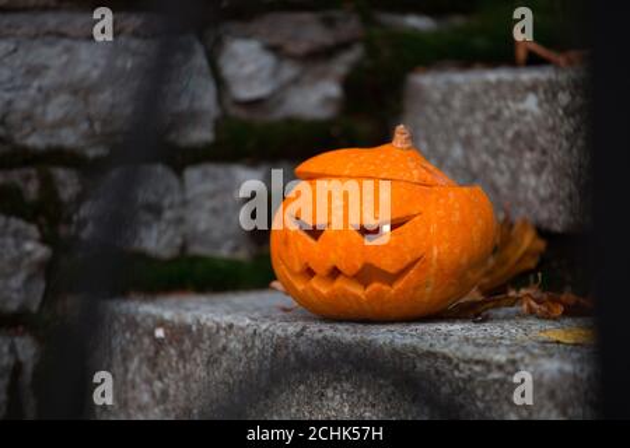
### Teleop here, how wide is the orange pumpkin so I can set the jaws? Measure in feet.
around 0.7 feet

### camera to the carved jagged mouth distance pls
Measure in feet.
around 4.1 feet

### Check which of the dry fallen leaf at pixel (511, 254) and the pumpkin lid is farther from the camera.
the dry fallen leaf

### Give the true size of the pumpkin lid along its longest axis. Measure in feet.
around 0.5 feet

